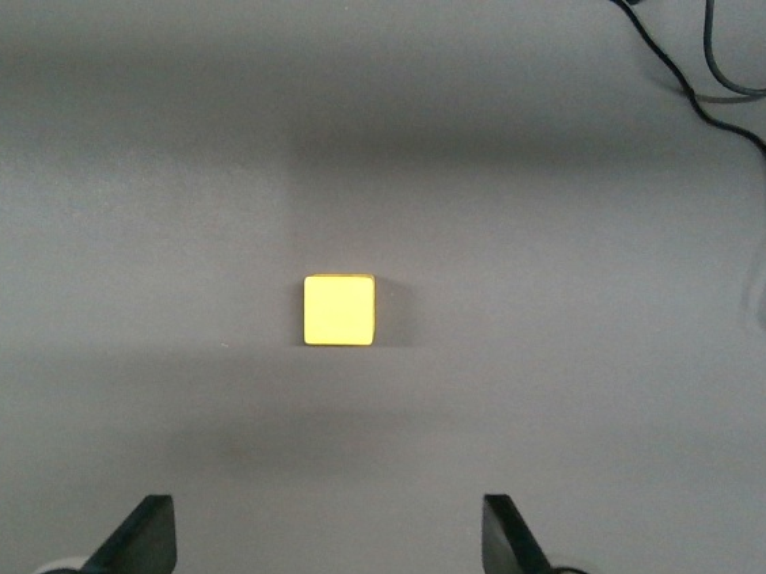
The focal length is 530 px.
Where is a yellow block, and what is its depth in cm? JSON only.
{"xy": [338, 299], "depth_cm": 38.3}
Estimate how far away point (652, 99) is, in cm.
39.8
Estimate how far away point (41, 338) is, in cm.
45.5
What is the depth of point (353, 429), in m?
0.449
